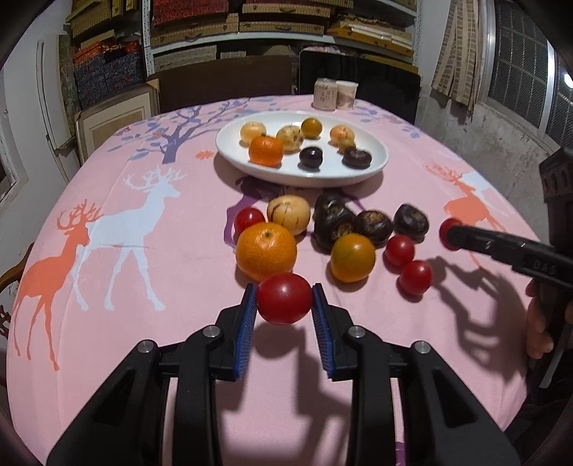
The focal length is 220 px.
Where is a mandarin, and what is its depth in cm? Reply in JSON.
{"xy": [266, 255], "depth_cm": 15.3}
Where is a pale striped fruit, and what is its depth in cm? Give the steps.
Location: (288, 214)
Edges: (270, 200), (309, 223)
Size in pixels = sqrt((309 - 270)^2 + (223 - 200)^2) = 45 px
Real size: about 4.0 cm
Depth = focal length * real size / size in pixels = 220 * 4.0 / 45 = 19.6 cm
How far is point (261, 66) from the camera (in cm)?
105.2
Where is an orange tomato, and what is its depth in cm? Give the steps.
Location: (353, 257)
Edges: (352, 232), (352, 283)
Size in pixels = 283 - 232 = 51 px
Real size: about 3.9 cm
Depth = focal length * real size / size in pixels = 220 * 3.9 / 51 = 16.8 cm
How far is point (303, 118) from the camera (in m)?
0.392
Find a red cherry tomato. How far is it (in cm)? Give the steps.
Location: (284, 296)
Edges: (280, 273), (289, 324)
Size in pixels = sqrt((289 - 280)^2 + (324 - 273)^2) = 52 px
Real size: about 2.8 cm
Depth = focal length * real size / size in pixels = 220 * 2.8 / 52 = 11.8 cm
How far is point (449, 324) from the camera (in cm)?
14.3
